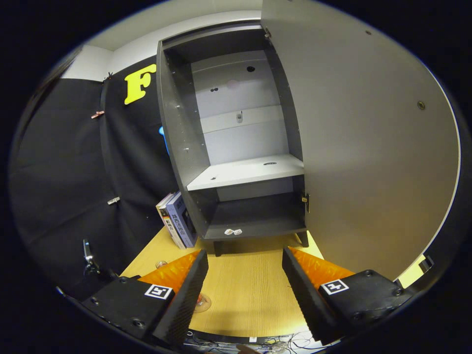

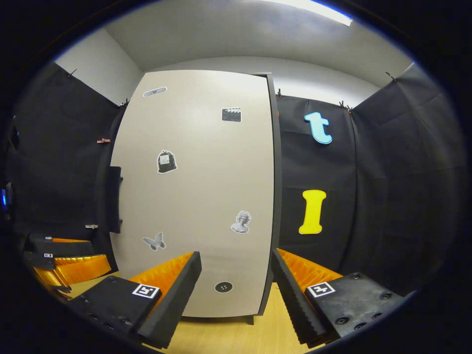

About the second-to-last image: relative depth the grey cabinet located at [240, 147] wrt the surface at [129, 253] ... -19 centimetres.
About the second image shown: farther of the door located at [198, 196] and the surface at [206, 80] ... The surface at [206, 80].
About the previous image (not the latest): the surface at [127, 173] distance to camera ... 78 centimetres.
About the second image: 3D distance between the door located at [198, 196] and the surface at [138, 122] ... 22 centimetres.
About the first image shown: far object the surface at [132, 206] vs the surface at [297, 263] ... The surface at [132, 206].
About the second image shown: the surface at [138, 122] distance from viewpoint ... 27 centimetres.
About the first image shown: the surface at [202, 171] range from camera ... 53 centimetres.
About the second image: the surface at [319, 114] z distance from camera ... 88 centimetres.
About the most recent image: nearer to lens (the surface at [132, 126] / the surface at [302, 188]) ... The surface at [132, 126].
